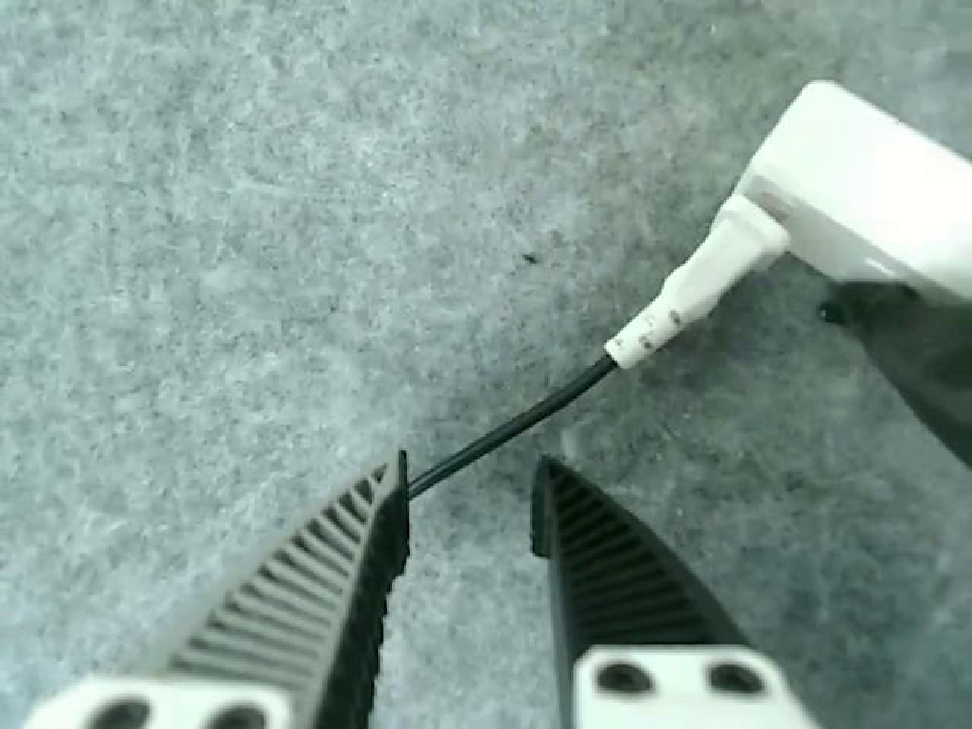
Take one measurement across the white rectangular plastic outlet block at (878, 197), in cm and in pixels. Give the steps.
Physical span ≈ 3.1 cm
Opposite edges: (832, 279), (916, 133)
Span in pixels = √((916 - 832)² + (279 - 133)²) = 168 px
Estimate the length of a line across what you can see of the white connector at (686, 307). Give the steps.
Physical span ≈ 3.5 cm
Opposite edges: (643, 359), (766, 213)
Span in pixels = √((766 - 643)² + (359 - 213)²) = 191 px
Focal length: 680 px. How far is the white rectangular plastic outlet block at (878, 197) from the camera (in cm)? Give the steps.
Depth = focal length · physical span / span in pixels = 680 · 3.1 / 168 = 12.5 cm
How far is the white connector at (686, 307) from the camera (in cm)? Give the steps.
Depth = focal length · physical span / span in pixels = 680 · 3.5 / 191 = 12.5 cm
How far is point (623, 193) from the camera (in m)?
0.153
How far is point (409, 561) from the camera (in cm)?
15.1
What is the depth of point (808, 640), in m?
0.142
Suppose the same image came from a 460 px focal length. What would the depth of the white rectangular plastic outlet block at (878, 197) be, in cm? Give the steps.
Depth = focal length · physical span / span in pixels = 460 · 3.1 / 168 = 8.5 cm
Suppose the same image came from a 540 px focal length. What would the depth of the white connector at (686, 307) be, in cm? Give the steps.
Depth = focal length · physical span / span in pixels = 540 · 3.5 / 191 = 9.9 cm
